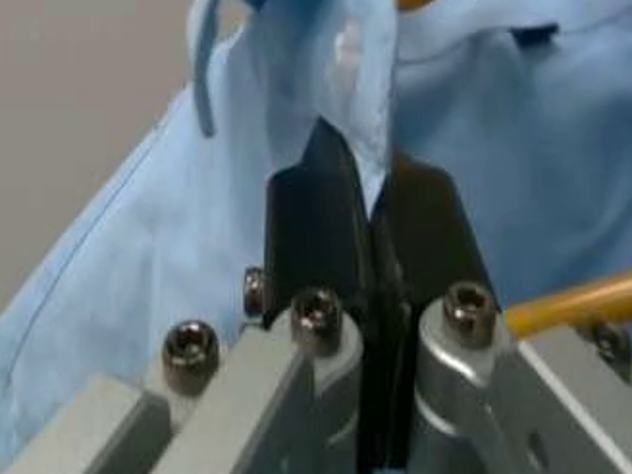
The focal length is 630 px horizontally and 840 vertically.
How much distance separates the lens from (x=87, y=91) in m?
0.600

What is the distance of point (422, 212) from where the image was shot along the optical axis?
0.413 feet

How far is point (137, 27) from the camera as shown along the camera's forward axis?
62.7 centimetres

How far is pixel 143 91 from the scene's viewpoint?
631 mm

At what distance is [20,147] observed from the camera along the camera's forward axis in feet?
1.862

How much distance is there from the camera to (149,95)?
2.079ft

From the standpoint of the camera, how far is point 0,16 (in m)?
0.554

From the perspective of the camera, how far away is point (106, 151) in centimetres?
61.2
